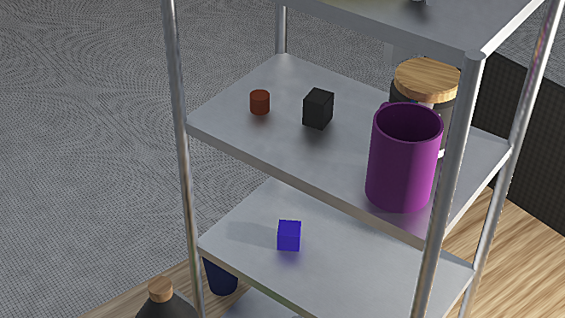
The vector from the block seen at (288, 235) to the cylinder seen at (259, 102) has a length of 21.6 cm.
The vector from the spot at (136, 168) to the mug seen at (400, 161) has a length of 193.8 cm.
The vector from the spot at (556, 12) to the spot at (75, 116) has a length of 232.8 cm.
